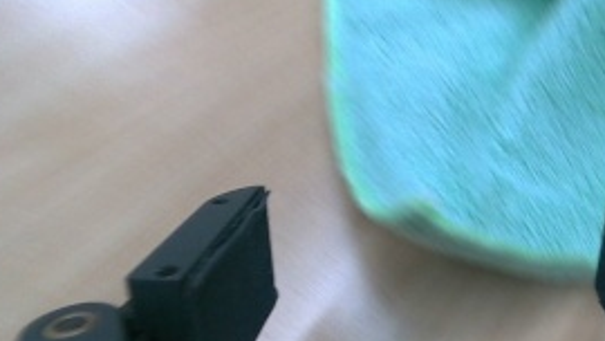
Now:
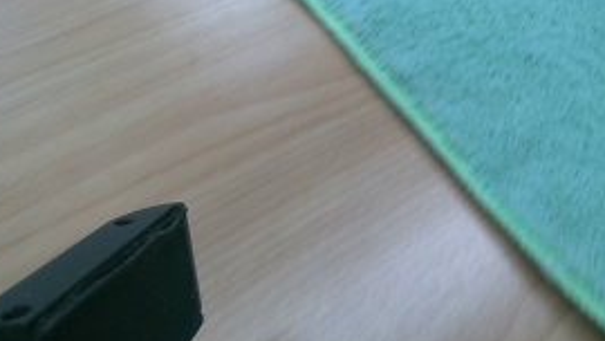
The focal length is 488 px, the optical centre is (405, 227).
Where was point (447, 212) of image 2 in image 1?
hidden
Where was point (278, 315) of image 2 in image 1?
out of view
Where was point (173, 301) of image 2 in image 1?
on the gripper
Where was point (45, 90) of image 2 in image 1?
out of view
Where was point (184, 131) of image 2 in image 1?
out of view
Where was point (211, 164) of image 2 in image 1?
out of view
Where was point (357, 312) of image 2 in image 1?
out of view
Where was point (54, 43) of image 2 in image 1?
out of view
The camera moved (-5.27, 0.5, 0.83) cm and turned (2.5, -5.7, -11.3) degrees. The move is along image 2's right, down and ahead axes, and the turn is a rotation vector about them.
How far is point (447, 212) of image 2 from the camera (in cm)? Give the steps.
Same point in image 1: hidden, so can't triangulate
Depth by eye ≈ 14.7 cm
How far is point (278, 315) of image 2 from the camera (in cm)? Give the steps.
Same point in image 1: out of view, so can't triangulate
Depth by eye ≈ 13.1 cm
